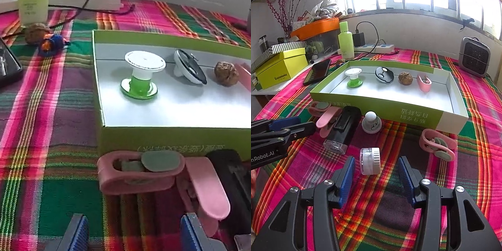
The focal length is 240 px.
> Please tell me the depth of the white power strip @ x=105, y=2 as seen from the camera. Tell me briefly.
Roughly 399 mm from the viewpoint.
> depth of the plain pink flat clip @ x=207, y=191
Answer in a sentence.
The camera is 121 mm from the plain pink flat clip @ x=207, y=191.
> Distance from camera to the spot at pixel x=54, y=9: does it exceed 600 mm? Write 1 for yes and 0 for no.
0
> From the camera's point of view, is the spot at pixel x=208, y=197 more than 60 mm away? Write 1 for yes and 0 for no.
1
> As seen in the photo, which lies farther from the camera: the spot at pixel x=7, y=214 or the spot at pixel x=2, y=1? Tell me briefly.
The spot at pixel x=2, y=1 is farther.
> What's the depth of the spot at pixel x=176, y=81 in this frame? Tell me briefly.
I'd say 238 mm.
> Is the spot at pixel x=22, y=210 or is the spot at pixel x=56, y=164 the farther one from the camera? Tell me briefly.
The spot at pixel x=56, y=164 is the farther one.
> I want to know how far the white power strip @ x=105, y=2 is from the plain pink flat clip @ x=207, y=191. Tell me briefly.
Estimated: 388 mm.
